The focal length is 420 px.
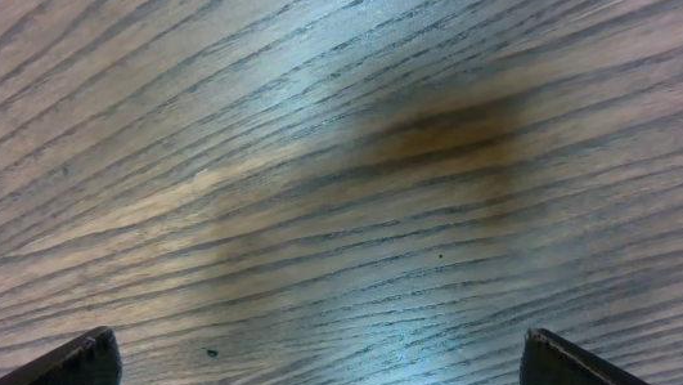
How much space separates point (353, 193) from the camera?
0.13 m

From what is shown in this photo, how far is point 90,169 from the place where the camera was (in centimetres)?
13.6

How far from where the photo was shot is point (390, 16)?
11.4cm

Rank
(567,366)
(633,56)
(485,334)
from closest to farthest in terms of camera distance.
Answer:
1. (567,366)
2. (633,56)
3. (485,334)

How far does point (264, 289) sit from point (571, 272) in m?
0.10

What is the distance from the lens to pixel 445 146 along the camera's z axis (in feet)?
0.40

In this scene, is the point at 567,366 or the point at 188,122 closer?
the point at 567,366

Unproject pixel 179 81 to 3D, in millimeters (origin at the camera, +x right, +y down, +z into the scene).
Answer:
(-49, -34, 125)

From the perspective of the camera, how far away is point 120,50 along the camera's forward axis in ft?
0.41

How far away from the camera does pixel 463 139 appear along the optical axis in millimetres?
120

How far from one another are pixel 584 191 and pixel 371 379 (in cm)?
9.0

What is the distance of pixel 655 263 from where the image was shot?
122 millimetres

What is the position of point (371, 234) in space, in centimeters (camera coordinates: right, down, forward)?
(0.9, 1.3, 13.0)

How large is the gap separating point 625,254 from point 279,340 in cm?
11.0

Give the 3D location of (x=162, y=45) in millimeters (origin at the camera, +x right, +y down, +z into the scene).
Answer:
(-54, -44, 123)

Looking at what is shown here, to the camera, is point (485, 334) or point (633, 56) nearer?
point (633, 56)

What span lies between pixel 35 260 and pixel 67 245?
0.02 metres

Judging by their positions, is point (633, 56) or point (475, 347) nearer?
point (633, 56)

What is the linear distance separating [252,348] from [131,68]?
0.10m

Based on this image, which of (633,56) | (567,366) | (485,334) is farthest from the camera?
(485,334)

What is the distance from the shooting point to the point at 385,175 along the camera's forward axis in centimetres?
12.5

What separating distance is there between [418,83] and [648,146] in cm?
6.3

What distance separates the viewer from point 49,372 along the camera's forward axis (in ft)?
0.22
